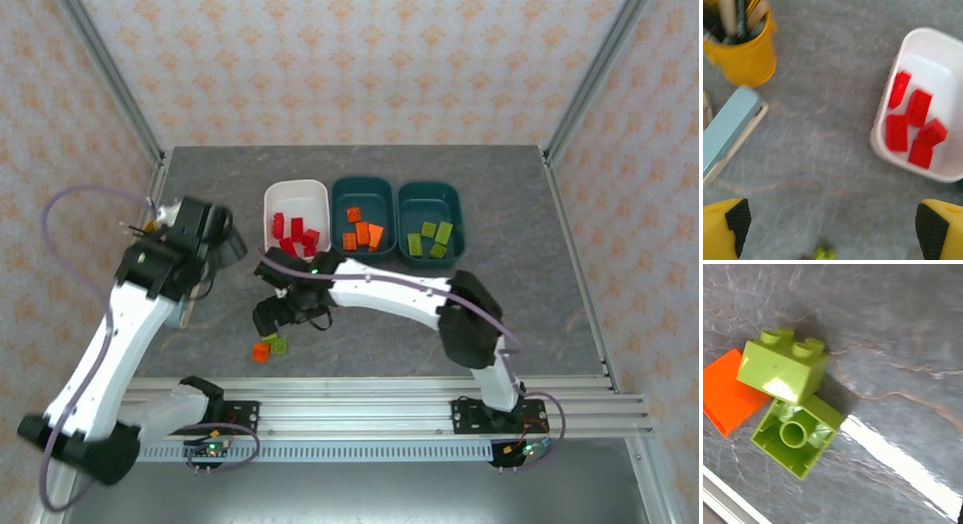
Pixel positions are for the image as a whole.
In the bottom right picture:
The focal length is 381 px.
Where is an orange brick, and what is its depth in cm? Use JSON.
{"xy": [723, 394], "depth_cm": 18.1}
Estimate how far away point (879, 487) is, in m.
0.189
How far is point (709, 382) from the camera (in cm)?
18.2
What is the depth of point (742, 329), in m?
0.201
